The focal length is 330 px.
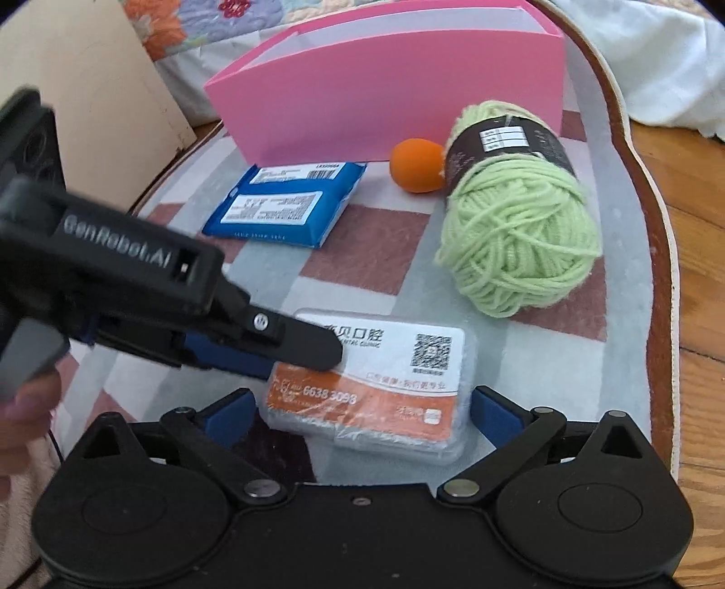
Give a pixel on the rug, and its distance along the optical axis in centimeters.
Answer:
(607, 281), 15.9 centimeters

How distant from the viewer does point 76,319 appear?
0.084 meters

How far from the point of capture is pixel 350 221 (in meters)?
0.231

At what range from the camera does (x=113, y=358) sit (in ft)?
0.740

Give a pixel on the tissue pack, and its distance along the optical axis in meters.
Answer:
(369, 390), 0.130 meters

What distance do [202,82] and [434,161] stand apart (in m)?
0.446

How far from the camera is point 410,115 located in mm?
213

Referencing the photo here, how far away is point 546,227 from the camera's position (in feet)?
0.368

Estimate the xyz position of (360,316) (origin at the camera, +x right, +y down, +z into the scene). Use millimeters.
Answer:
(0, 1, 142)

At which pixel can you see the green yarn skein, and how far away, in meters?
(517, 240), 0.113 meters

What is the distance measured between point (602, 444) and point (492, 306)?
0.287 ft

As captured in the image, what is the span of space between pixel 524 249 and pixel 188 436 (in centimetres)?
12.2

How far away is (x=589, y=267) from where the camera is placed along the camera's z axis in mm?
120

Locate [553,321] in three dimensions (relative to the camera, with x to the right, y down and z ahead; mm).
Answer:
(101, 4, 157)

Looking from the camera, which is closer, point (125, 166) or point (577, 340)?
point (577, 340)

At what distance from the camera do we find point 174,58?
1.182ft

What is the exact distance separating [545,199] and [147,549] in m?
0.148

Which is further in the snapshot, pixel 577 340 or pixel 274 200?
pixel 274 200

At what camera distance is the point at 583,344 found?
0.146m

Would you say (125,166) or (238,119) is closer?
(238,119)
